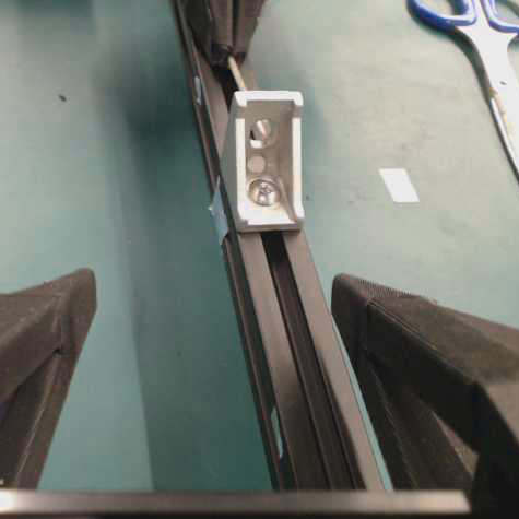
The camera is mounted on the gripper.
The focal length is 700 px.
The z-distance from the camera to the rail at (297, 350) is 17.3 centimetres.
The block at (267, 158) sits 20.0 centimetres from the camera.
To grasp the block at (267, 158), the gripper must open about 2.3 centimetres.
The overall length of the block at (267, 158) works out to 3.7 centimetres.
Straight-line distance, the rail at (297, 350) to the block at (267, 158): 5.8 centimetres.
